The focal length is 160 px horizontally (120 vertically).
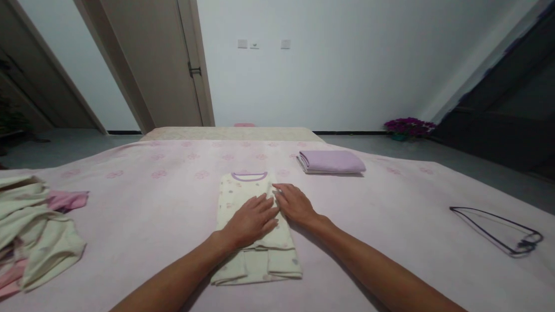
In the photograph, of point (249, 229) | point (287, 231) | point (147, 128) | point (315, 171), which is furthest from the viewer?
point (147, 128)

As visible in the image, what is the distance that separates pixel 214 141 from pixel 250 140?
18.7 cm

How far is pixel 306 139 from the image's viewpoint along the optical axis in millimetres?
910

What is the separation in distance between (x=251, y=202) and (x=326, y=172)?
0.32 meters

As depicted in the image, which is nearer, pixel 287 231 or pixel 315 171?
pixel 287 231

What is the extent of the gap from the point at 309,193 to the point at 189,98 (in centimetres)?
201.3

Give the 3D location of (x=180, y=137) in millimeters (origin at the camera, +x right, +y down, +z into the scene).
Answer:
(-538, -137, 798)

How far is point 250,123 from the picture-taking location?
5.542ft

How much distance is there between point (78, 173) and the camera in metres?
0.47

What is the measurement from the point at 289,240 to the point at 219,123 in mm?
1787

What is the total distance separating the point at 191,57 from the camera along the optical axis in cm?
140.2

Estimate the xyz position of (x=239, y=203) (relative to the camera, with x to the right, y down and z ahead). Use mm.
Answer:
(-106, 171, 420)

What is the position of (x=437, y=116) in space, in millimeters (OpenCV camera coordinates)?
(1982, -665, 2213)

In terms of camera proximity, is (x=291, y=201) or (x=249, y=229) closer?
(x=249, y=229)

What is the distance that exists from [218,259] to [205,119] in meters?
2.01

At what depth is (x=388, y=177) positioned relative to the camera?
64.7cm

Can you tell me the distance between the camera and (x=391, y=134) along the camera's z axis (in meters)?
2.40

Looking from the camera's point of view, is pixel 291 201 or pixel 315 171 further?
pixel 315 171

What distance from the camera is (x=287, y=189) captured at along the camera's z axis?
1.352 ft

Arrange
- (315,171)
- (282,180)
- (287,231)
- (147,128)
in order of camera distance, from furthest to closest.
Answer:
(147,128) > (315,171) > (282,180) > (287,231)

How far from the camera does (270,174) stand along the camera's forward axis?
22.14 inches

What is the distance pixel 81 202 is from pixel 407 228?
86.9 centimetres

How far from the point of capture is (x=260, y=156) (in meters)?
0.69
